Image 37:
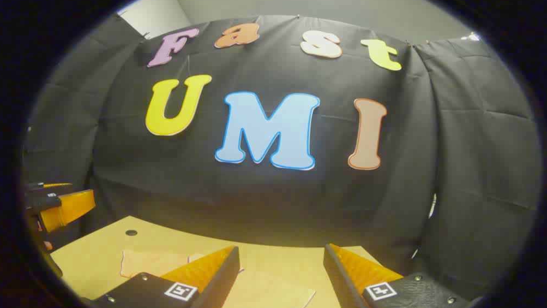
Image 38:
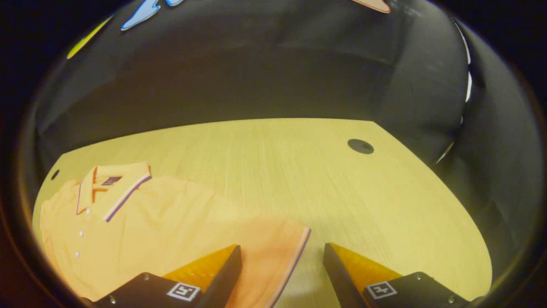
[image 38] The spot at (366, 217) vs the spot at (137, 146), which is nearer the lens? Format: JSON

{"value": "spot at (366, 217)"}

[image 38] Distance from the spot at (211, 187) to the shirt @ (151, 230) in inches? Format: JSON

{"value_in": 3.8}

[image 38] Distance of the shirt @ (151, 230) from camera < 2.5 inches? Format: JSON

{"value": false}

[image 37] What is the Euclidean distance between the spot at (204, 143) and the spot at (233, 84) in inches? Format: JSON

{"value_in": 11.0}

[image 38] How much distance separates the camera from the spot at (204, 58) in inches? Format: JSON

{"value_in": 10.8}

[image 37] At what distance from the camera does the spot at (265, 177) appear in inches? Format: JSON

{"value_in": 23.7}

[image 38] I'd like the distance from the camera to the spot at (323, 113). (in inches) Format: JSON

{"value_in": 16.2}

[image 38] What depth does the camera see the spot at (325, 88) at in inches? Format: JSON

{"value_in": 14.3}

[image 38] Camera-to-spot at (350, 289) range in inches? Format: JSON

{"value_in": 2.4}

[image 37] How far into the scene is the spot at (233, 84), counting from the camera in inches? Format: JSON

{"value_in": 24.4}

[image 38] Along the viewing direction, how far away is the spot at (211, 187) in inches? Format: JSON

{"value_in": 8.0}

